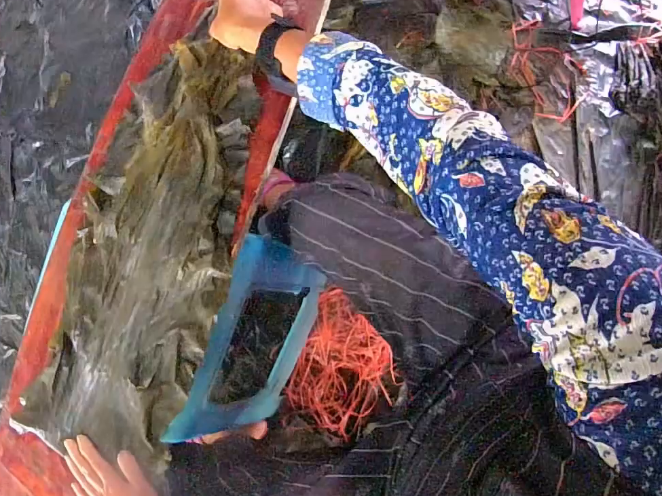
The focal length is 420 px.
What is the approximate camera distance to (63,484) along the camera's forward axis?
40.7 centimetres

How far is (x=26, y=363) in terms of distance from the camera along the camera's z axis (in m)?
0.45

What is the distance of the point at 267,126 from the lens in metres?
0.45

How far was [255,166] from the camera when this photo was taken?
448mm

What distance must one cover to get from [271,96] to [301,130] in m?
0.45

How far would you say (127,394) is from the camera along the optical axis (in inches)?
16.27

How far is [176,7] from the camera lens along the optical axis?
1.643ft

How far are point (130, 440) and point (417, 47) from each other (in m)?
0.95

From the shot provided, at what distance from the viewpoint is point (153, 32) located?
497mm

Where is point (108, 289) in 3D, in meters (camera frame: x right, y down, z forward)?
(-0.258, 0.050, 0.439)

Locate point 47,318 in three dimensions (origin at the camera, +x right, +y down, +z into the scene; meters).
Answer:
(-0.368, 0.097, 0.454)

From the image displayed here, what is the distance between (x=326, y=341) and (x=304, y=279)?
193mm

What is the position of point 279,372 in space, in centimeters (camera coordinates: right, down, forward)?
(-8.5, 22.4, 72.9)

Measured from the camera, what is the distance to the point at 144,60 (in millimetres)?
488

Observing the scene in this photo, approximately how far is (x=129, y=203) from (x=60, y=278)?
14.9cm

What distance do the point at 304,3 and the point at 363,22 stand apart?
0.54m

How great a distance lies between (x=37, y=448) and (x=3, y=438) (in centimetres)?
7.8

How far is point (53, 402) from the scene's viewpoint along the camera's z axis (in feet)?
1.37
